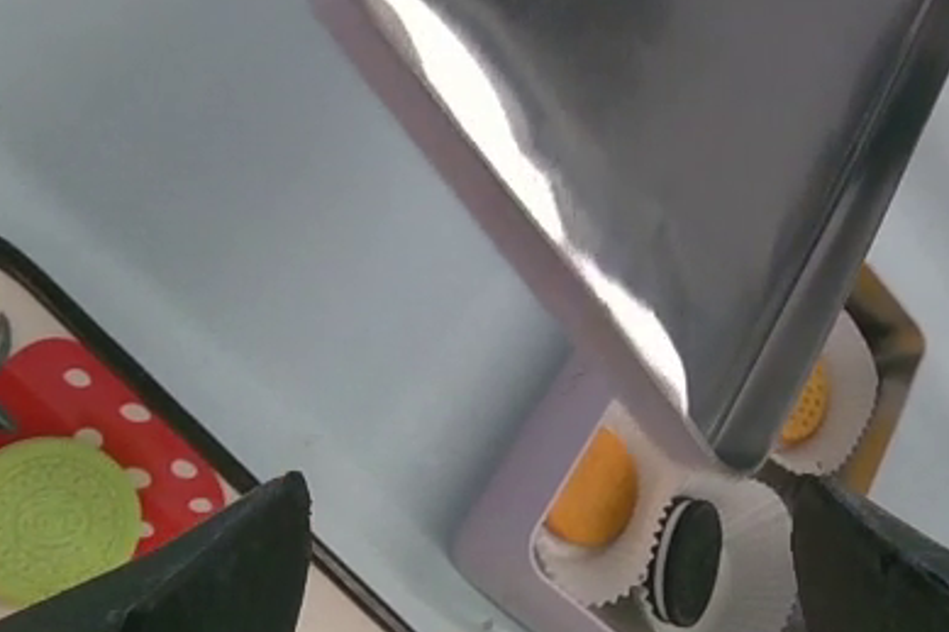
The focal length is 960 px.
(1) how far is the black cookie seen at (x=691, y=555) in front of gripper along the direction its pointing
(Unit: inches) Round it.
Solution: About 4 inches
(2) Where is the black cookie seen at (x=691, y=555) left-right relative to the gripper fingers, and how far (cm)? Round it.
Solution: 5 centimetres to the right
